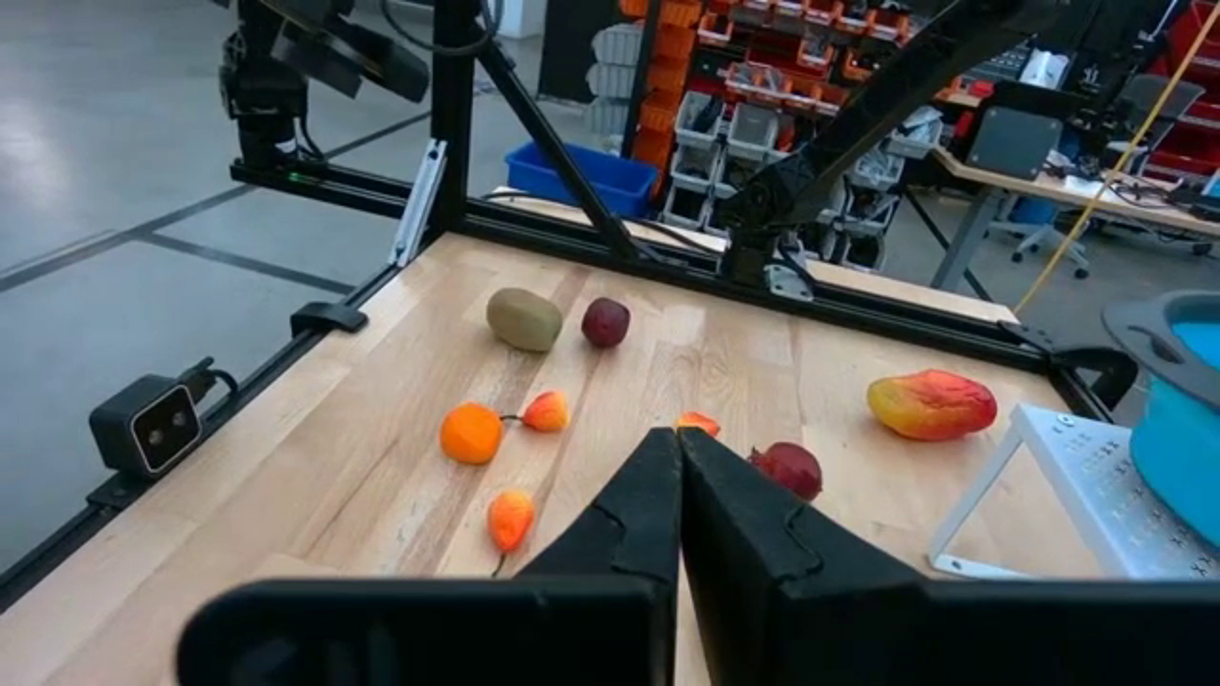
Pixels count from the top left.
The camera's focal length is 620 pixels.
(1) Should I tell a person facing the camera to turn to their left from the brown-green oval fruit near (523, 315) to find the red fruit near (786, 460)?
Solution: Yes.
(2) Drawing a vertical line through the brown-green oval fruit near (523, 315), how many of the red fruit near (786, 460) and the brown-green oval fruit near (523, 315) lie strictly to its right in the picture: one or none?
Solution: One.
